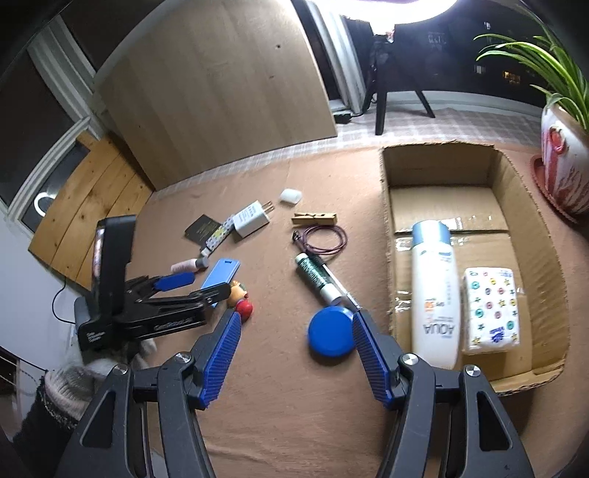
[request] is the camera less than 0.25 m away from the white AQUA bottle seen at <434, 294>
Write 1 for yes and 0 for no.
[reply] 1
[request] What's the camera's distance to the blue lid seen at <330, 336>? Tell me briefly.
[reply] Somewhere near 0.198 m.
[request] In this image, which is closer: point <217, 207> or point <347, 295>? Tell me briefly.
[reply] Point <347, 295>, it seems.
